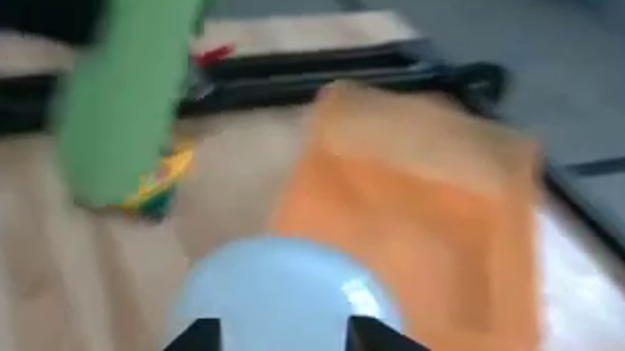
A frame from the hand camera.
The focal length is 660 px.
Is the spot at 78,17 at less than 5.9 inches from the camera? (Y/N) Y.
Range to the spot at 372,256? The photo places the spot at 372,256 at a depth of 21.2 inches.
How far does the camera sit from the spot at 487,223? The depth of the spot at 487,223 is 23.2 inches.
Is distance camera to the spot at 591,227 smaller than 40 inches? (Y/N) Y.
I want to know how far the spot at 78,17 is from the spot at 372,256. The spot at 372,256 lies at a distance from the spot at 78,17 of about 17.7 inches.
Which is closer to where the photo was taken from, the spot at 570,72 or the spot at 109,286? In the comparison between the spot at 570,72 and the spot at 109,286, the closer to the camera is the spot at 109,286.
